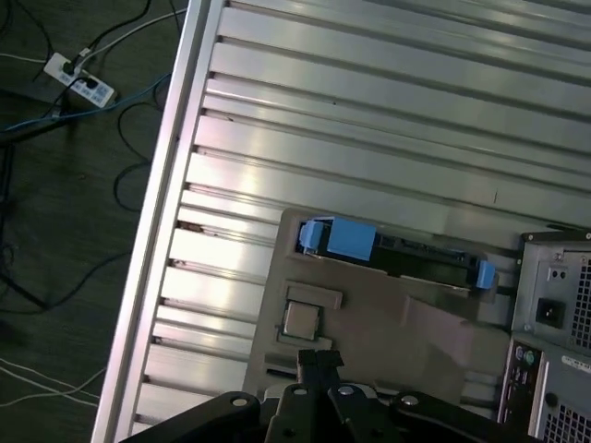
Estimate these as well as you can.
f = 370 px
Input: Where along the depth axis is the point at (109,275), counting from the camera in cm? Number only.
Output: 119.5
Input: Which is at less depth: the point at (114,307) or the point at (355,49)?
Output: point at (355,49)
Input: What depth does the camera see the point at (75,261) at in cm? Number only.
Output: 119.4
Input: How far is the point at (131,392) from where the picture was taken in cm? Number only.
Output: 36.6
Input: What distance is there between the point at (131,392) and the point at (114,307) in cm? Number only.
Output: 93.4
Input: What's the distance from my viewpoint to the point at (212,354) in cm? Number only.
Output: 37.2
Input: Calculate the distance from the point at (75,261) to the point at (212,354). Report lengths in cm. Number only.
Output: 103.8
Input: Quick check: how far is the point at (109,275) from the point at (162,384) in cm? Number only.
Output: 95.1
